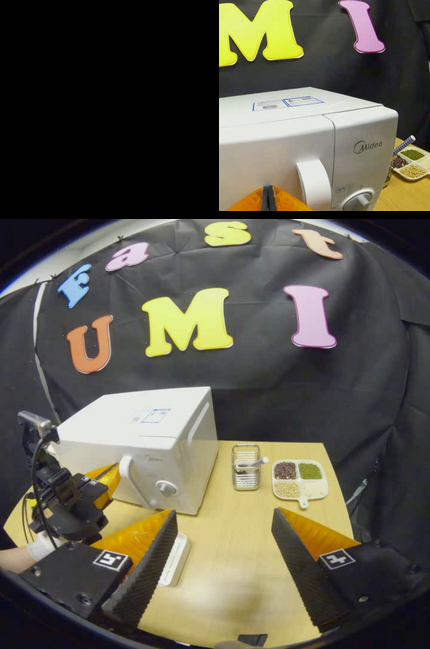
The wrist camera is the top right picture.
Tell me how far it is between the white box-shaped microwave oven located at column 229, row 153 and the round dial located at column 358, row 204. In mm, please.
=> The distance is about 149mm.
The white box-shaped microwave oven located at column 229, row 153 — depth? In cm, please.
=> Somewhere near 11.0cm.
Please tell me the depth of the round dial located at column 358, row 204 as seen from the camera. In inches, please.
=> Close to 6.5in.
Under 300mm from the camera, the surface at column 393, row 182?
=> No
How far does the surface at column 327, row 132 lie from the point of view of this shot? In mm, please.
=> About 137mm from the camera.
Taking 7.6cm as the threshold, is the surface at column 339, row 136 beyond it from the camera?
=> Yes
